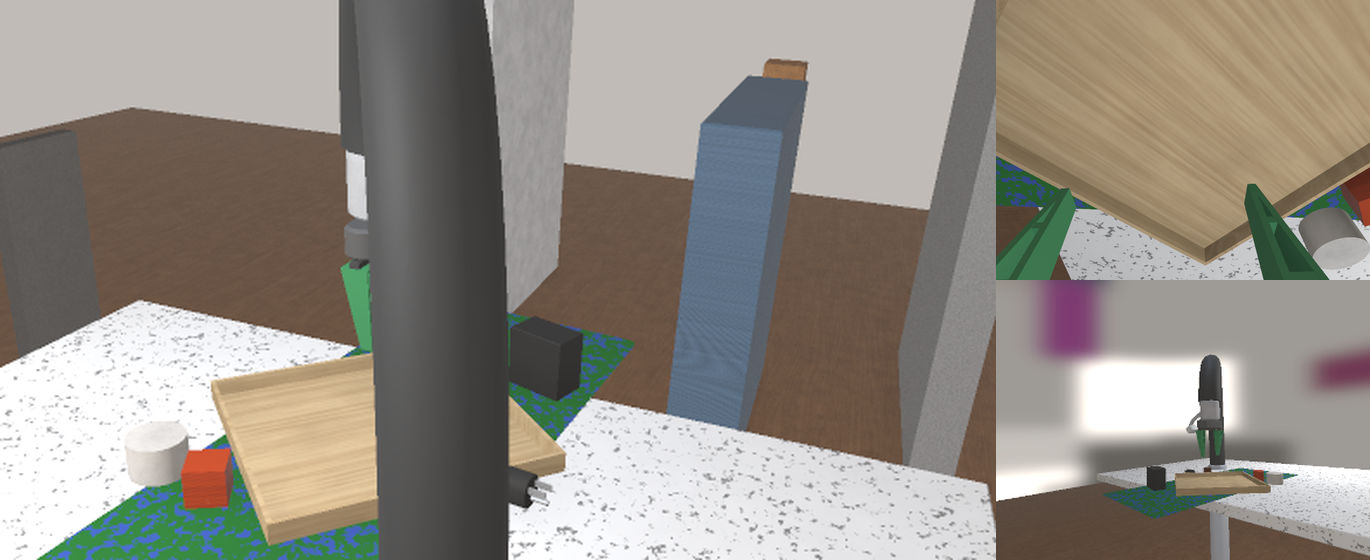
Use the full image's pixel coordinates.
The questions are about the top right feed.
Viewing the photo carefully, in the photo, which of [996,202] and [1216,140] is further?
[996,202]

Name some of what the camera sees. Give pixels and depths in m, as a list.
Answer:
- tray [1185, 107]: 0.192 m
- cylinder [1333, 238]: 0.233 m

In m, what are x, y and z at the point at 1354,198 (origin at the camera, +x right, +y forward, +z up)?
(0.141, 0.211, -0.048)

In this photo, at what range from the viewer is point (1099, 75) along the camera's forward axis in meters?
0.178

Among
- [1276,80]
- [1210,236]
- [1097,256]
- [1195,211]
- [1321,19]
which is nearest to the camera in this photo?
[1321,19]

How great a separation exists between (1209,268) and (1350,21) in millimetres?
291

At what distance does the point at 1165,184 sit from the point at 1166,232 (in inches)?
2.41

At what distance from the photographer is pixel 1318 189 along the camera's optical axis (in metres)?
0.223

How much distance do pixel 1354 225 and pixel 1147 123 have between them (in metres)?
0.219

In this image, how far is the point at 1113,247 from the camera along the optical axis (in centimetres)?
29.3

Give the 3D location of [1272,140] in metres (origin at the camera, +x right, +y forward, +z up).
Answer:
(0.074, 0.210, 0.000)

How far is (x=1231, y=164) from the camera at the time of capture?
0.733ft

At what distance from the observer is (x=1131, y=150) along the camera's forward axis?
21.4cm

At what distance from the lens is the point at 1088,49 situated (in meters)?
0.168

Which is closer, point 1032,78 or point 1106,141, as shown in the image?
point 1032,78

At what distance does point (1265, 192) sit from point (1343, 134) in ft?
0.274

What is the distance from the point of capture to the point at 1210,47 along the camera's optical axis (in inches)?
6.64

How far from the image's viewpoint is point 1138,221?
247 mm
